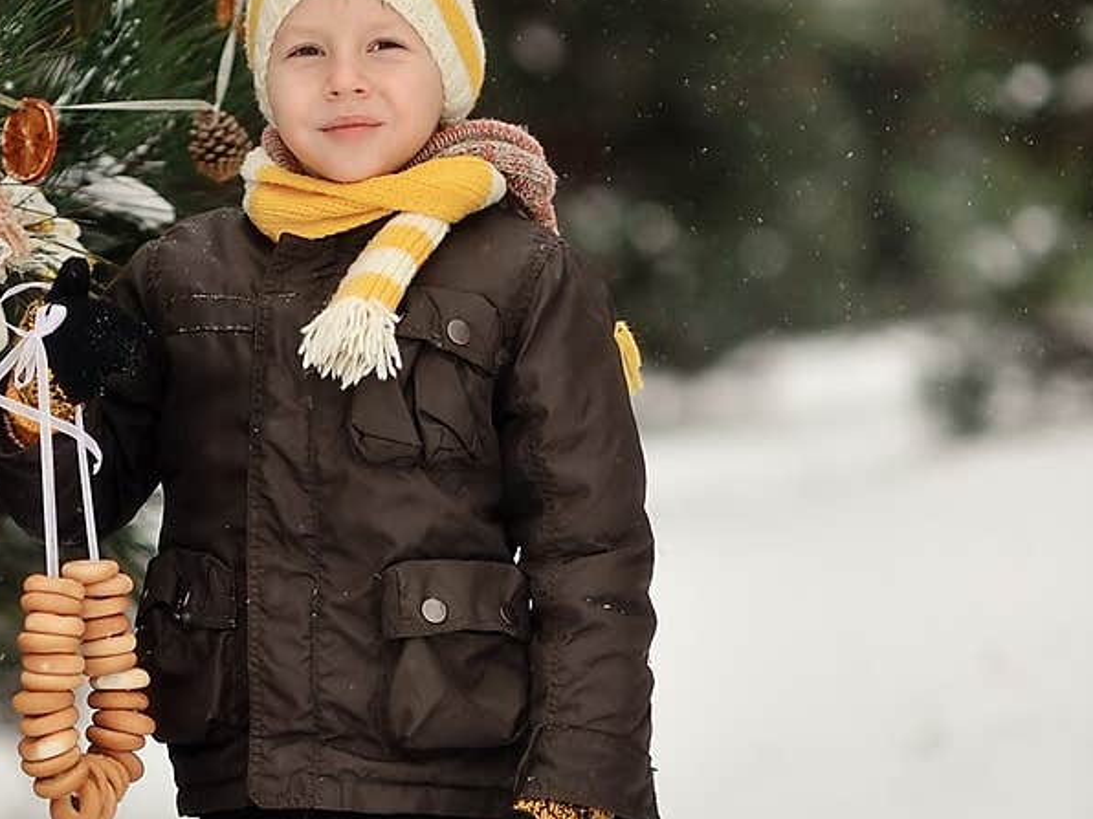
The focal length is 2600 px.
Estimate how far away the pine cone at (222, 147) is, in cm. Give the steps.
Edges: (218, 110), (218, 185)
True size ≈ 9.4 cm
Size in the image = 185 - 110 = 75 px
Distance = focal length · true size / size in the image = 2600 · 9.4 / 75 = 325.9 cm
